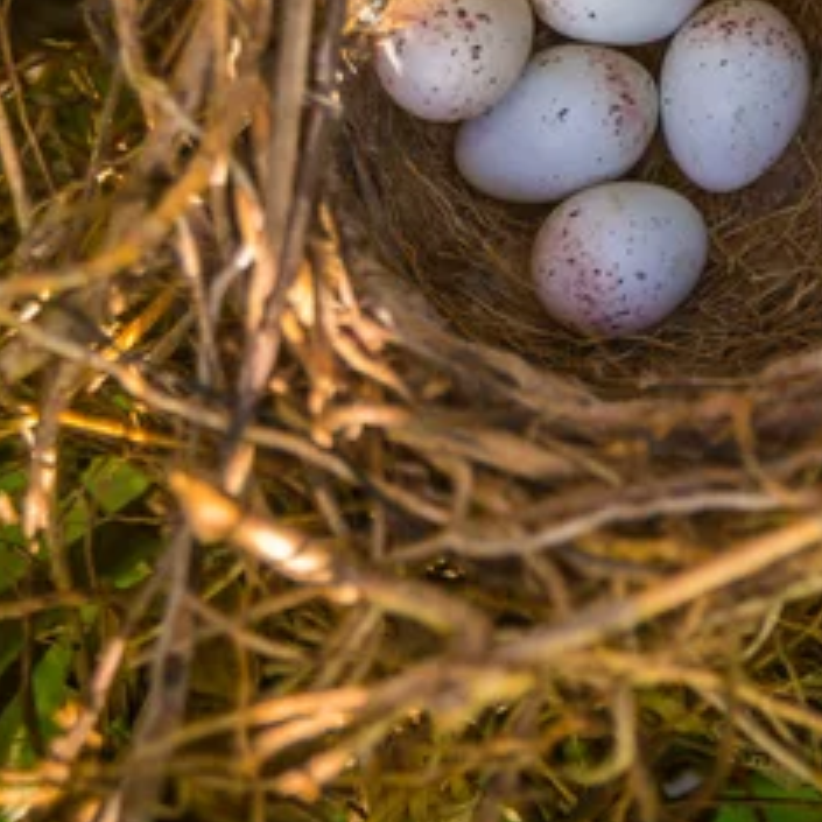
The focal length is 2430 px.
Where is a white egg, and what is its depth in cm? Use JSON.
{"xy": [561, 127], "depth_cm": 23.1}
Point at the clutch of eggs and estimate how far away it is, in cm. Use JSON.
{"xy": [599, 99], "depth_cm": 23.3}
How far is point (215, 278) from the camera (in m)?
0.184
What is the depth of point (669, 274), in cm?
22.3
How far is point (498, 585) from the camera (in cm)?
18.0
